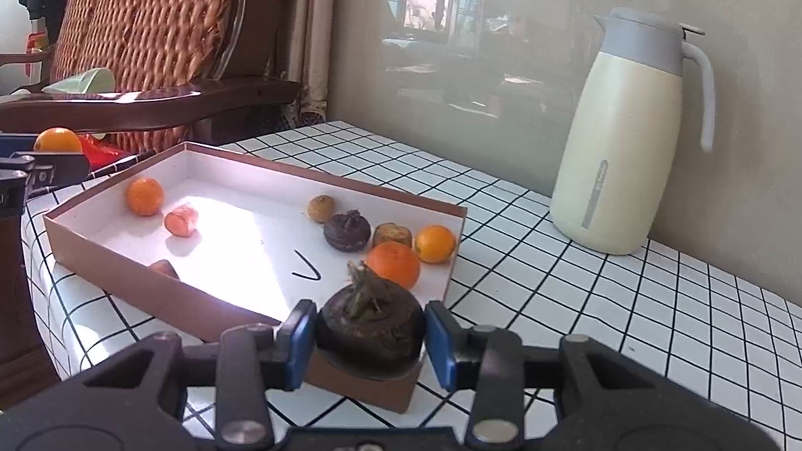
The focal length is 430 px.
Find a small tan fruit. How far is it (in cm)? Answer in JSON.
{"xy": [323, 206], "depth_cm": 42.4}
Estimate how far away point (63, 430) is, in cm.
4.6
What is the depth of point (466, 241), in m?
0.440
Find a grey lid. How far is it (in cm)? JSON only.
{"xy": [618, 12], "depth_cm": 37.3}
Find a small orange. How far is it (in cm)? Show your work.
Position in the image: (392, 261)
Edge pixels: (371, 250), (419, 273)
Size in pixels = sqrt((419 - 371)^2 + (273 - 250)^2) = 53 px
True size: about 4.2 cm
Depth = focal length * true size / size in pixels = 430 * 4.2 / 53 = 34.1 cm
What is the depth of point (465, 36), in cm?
62.3
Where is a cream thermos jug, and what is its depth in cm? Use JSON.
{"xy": [622, 141], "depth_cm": 39.4}
